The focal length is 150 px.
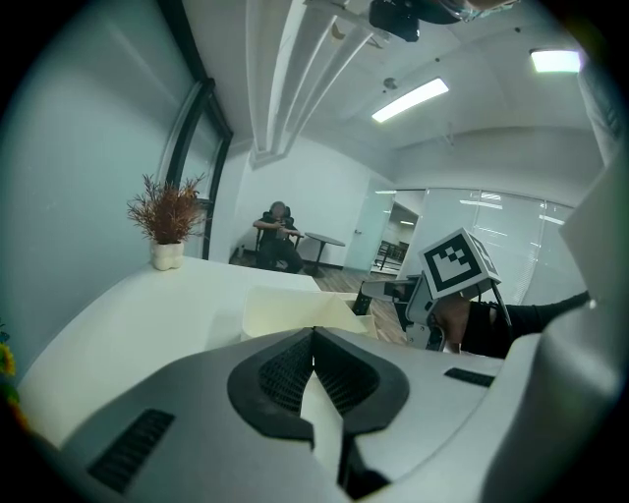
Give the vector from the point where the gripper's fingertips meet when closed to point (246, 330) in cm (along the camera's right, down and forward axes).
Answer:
(-8.7, 3.9, 4.5)

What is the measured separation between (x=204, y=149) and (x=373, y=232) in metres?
3.59

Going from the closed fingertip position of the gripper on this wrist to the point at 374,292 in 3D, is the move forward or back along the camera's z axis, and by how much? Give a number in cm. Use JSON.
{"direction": "forward", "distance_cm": 11.5}

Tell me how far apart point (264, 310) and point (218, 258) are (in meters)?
1.90

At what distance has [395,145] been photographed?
9.511 feet

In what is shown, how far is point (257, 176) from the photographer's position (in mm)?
2500

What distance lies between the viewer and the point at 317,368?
0.09 m

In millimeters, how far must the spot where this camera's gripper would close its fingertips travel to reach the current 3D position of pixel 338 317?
190

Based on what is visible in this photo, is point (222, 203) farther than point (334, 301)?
Yes

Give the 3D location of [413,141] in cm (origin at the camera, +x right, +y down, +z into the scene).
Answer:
(224.3, -249.7, 250.2)

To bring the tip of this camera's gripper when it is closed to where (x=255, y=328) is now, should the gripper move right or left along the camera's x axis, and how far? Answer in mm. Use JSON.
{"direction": "left", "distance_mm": 125}

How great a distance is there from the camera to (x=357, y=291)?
2625 mm

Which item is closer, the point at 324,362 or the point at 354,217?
the point at 324,362

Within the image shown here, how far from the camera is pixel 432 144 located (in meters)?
2.24

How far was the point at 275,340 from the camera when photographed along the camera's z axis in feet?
0.28

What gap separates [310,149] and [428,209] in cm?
268.2

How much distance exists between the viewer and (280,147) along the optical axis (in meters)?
2.29

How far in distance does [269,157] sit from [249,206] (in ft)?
3.35

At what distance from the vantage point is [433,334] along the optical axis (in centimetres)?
14.2

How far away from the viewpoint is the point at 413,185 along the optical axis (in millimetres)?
2819

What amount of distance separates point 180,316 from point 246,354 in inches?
11.76

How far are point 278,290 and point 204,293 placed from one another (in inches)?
8.79

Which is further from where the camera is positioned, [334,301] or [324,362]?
[334,301]

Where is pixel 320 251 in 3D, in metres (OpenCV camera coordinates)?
(0.141, -0.012, 2.816)

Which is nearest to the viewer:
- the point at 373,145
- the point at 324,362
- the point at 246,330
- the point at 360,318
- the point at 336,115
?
the point at 324,362

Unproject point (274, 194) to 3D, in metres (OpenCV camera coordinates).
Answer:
(-0.741, -1.122, 2.676)

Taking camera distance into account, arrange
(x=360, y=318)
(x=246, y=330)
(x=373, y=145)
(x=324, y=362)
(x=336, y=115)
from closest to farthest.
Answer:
(x=324, y=362) < (x=246, y=330) < (x=360, y=318) < (x=336, y=115) < (x=373, y=145)
